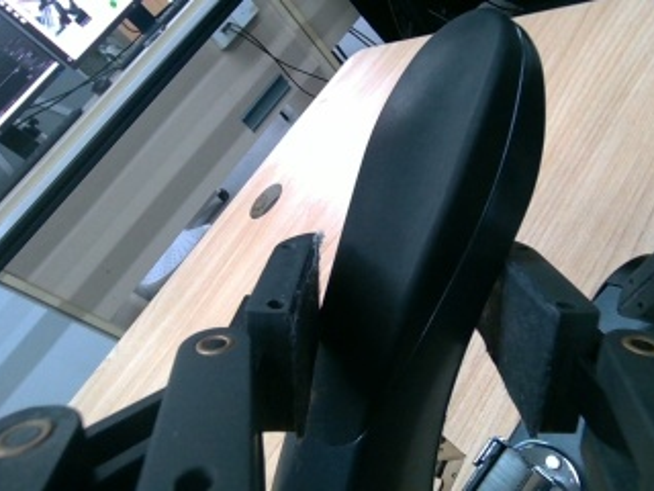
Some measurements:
the spot at (229, 21) distance from viewpoint (m) ... 1.4
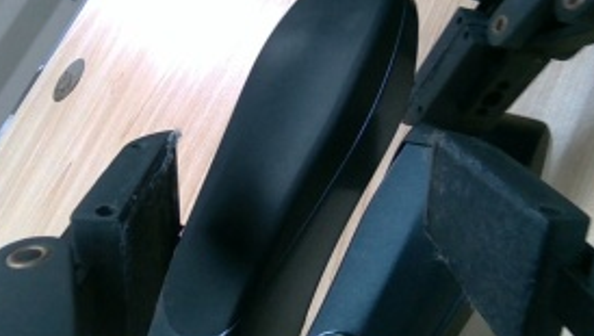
the spot at (265, 18) distance from viewpoint (m) ... 0.3
